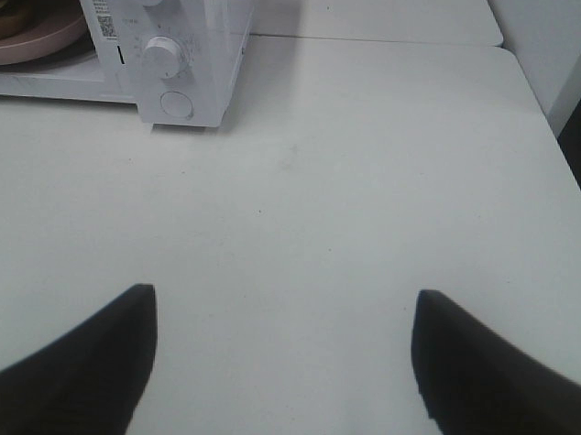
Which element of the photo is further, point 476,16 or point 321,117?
point 476,16

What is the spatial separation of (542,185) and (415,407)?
0.929ft

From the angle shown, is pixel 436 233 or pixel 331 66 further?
pixel 331 66

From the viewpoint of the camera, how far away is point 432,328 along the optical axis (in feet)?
0.363

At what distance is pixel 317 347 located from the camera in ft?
1.207

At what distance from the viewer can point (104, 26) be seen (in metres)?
0.437

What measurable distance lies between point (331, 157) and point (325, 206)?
75 millimetres

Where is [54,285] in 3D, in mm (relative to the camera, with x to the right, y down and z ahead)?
(-205, 59, 404)

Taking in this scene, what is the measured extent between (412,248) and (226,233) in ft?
0.579

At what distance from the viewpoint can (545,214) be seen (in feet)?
1.505

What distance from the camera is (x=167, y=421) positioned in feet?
1.094

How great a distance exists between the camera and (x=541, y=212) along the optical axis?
461mm

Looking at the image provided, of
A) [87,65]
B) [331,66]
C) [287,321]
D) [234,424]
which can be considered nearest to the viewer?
[234,424]

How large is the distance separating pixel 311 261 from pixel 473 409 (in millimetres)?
328

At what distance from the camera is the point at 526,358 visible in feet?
0.287

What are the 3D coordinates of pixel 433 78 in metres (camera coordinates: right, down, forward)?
(0.190, -0.186, 0.608)

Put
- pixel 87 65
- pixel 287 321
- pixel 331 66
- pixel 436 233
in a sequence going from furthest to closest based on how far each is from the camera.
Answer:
pixel 331 66 → pixel 87 65 → pixel 436 233 → pixel 287 321

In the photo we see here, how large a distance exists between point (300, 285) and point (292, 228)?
0.064 m

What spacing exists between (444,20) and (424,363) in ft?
2.339

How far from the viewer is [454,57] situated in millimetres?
641

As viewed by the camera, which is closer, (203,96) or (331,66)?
(203,96)

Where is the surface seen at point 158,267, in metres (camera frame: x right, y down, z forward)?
(-0.119, 0.045, 0.416)

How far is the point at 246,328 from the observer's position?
1.240 ft
